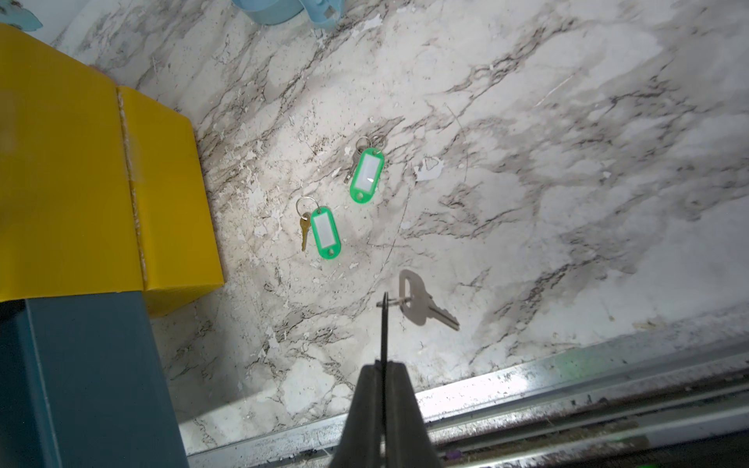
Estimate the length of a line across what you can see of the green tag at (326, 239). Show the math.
Real size ≈ 4.7 cm
Edge pixels: (318, 208), (332, 258)
Size in the image = sqrt((332 - 318)^2 + (258 - 208)^2) = 52 px
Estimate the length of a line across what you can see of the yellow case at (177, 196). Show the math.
Real size ≈ 6.7 cm
Edge pixels: (133, 202), (204, 193)
Size in the image = sqrt((204 - 133)^2 + (202 - 193)^2) = 72 px
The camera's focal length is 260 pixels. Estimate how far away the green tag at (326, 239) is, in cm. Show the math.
Depth = focal length * real size / size in the image = 260 * 4.7 / 52 = 23.5 cm
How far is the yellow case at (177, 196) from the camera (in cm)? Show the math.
Depth = focal length * real size / size in the image = 260 * 6.7 / 72 = 24.2 cm
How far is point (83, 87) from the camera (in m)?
0.225
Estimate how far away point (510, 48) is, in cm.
21.1
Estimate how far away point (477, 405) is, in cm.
19.7
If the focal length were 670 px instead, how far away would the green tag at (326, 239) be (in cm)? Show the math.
Depth = focal length * real size / size in the image = 670 * 4.7 / 52 = 60.6 cm
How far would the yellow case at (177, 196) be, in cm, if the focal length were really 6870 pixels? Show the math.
Depth = focal length * real size / size in the image = 6870 * 6.7 / 72 = 639.3 cm
